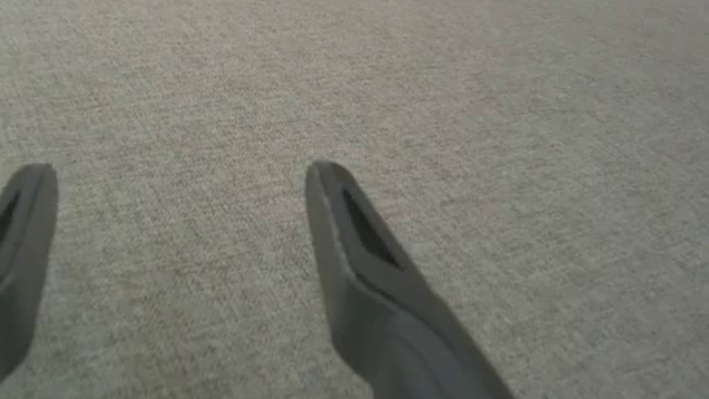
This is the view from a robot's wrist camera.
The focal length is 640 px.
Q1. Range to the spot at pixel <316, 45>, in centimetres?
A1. 24.0

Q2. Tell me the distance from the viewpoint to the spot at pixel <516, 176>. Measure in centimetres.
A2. 20.4

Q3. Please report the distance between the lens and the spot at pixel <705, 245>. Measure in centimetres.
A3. 20.4

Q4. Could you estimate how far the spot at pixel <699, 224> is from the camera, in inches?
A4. 8.3

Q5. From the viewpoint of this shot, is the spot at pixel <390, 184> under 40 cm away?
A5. Yes.

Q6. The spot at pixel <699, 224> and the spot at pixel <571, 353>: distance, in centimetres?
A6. 8.0

